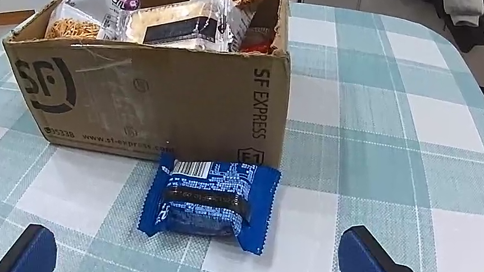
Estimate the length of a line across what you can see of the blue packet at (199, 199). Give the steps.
Real span ~ 7.9 cm
Edges: (148, 191), (270, 211)
Span in pixels = sqrt((270 - 148)**2 + (211 - 191)**2) = 124 px
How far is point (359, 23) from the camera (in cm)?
42.8
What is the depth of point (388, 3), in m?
0.897
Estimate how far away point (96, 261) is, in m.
0.203
